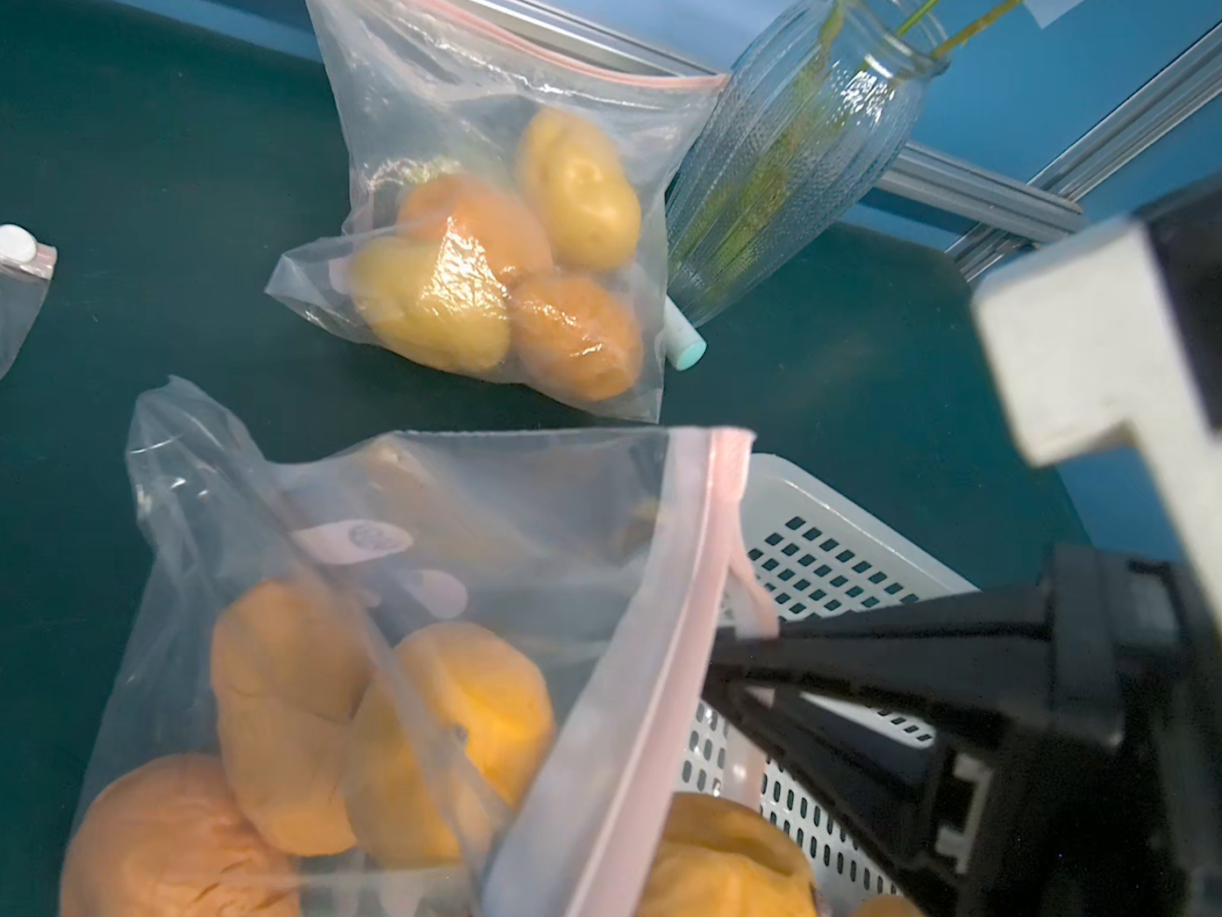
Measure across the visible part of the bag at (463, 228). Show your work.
Physical size ≈ 17.3 cm
Endpoints: (425, 365), (517, 37)
Size in pixels = sqrt((517 - 425)^2 + (365 - 37)^2) = 341 px
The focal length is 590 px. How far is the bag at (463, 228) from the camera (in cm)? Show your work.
Depth = focal length * physical size / size in pixels = 590 * 17.3 / 341 = 29.9 cm
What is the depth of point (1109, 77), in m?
0.501
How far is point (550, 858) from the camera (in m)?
0.078
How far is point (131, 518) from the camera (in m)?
0.250
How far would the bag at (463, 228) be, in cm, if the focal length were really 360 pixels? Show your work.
Depth = focal length * physical size / size in pixels = 360 * 17.3 / 341 = 18.3 cm
